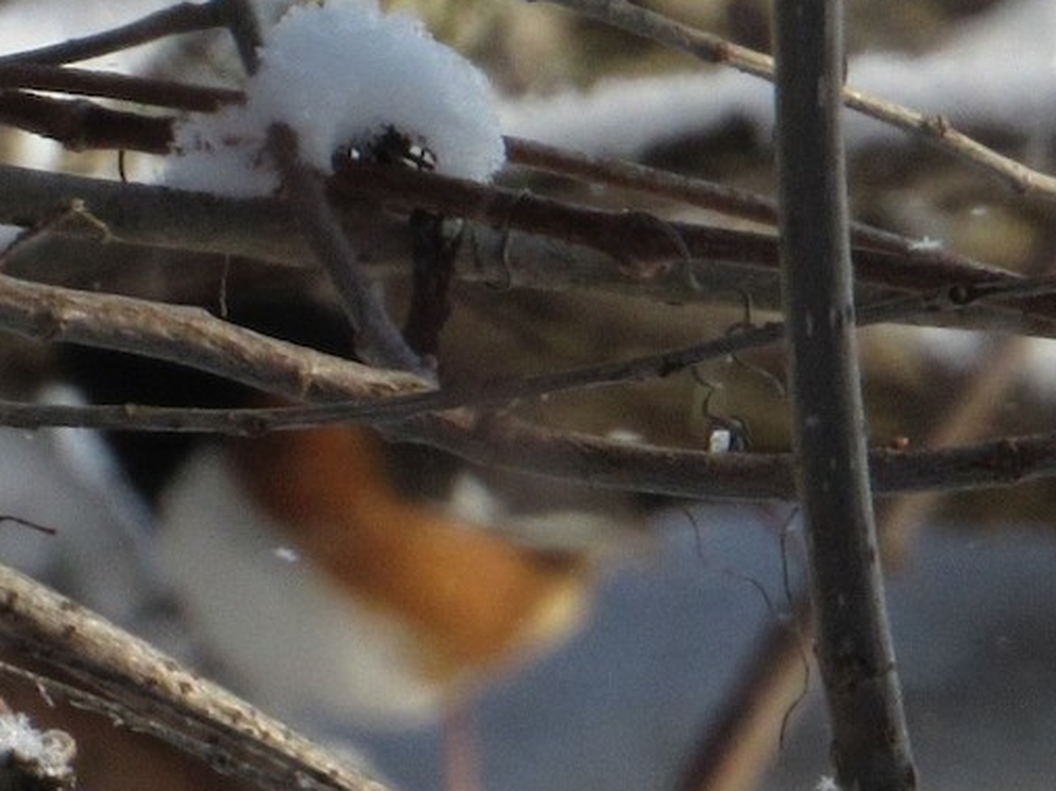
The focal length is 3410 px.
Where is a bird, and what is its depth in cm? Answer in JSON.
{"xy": [332, 556], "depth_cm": 56.0}
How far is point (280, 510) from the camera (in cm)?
56.0
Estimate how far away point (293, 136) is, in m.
0.227
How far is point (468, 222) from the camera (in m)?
0.233
